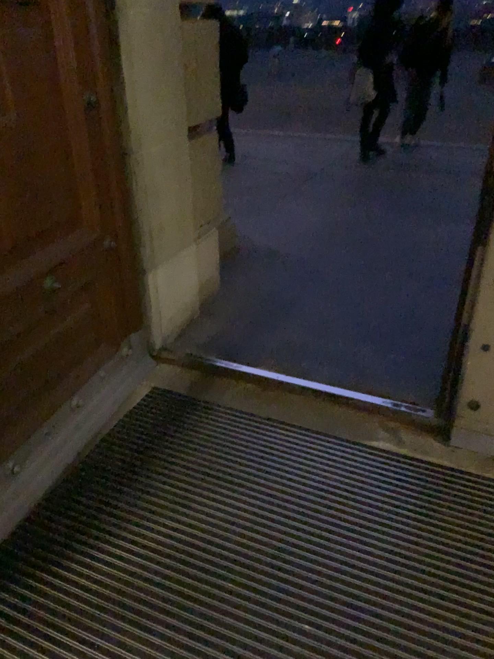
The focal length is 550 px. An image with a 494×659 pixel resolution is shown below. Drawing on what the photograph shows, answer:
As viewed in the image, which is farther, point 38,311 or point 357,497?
point 357,497

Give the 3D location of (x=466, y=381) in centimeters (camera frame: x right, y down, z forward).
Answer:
(83, 22, 206)

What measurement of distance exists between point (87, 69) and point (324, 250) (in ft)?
8.21

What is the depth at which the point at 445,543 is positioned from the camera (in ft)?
5.81

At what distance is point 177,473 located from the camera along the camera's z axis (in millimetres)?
2066

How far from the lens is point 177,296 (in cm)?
282

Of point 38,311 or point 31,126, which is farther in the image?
point 38,311

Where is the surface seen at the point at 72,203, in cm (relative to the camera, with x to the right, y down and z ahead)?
(-61, -41, 191)

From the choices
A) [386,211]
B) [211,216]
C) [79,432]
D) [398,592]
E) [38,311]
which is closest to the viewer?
[398,592]

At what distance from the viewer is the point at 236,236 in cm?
435

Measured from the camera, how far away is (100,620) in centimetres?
156

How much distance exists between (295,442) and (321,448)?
0.35ft

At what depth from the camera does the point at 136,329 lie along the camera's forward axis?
2.55 m

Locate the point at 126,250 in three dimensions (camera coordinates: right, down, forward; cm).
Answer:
(-51, -31, 233)

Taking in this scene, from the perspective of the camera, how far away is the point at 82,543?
70.0 inches

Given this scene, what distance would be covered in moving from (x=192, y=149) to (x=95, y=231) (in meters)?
0.89

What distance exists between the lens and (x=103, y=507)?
1.91 metres

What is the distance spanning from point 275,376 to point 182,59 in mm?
1501

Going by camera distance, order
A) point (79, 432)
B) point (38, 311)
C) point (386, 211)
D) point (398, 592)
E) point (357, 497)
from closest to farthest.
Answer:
point (398, 592), point (38, 311), point (357, 497), point (79, 432), point (386, 211)

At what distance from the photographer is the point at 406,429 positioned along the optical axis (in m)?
2.24

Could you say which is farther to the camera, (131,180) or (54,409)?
(131,180)

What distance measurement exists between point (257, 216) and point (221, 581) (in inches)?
142

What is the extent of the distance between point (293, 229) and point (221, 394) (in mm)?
2351
